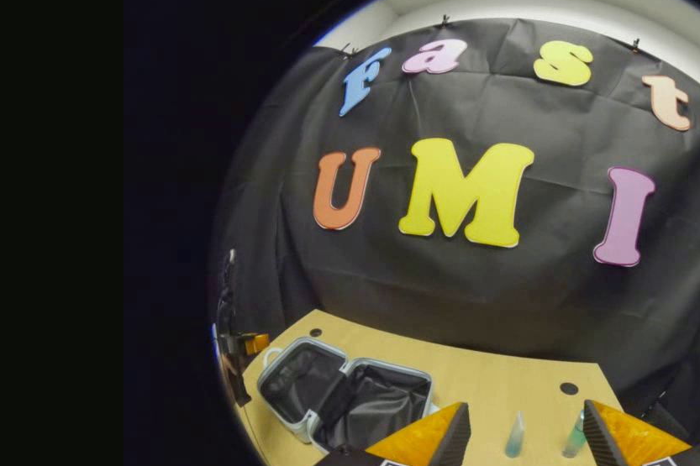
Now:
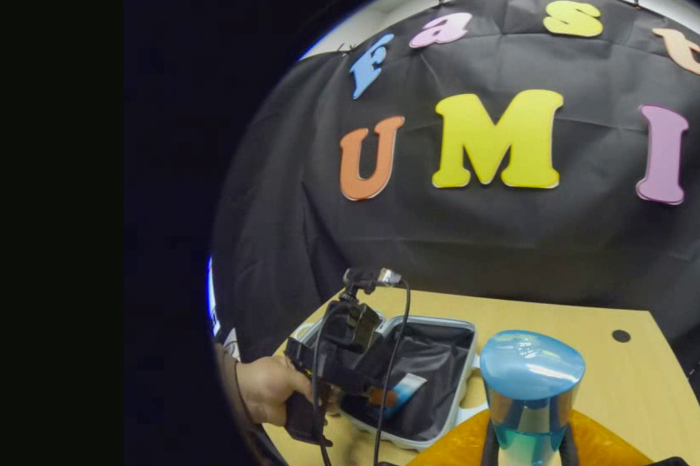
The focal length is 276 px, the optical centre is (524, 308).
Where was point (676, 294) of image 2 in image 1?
[626, 348]
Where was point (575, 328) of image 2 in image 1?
[525, 380]
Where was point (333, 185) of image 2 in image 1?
[307, 207]
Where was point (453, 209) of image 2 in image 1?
[416, 256]
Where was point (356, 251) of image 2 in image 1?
[322, 280]
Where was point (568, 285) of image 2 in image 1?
[520, 339]
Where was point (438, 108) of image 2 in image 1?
[413, 149]
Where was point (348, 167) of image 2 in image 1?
[322, 191]
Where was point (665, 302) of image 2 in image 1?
[614, 355]
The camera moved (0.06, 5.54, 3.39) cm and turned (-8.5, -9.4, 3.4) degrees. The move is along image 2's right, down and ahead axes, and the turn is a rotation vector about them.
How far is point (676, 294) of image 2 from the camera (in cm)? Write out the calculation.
In image 1: (626, 348)
Lens distortion: too large to triangulate
Estimated depth ≈ 82.0 cm
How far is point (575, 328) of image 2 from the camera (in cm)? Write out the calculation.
In image 1: (525, 380)
Lens distortion: too large to triangulate
Estimated depth ≈ 74.6 cm
